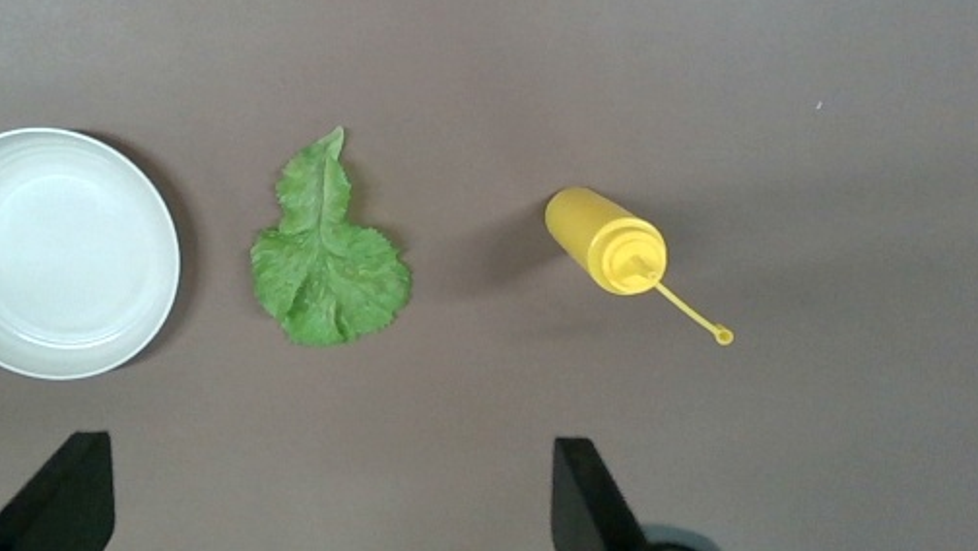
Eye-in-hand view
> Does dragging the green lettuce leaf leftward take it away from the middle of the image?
yes
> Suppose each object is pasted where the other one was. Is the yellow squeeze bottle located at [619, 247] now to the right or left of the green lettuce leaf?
left
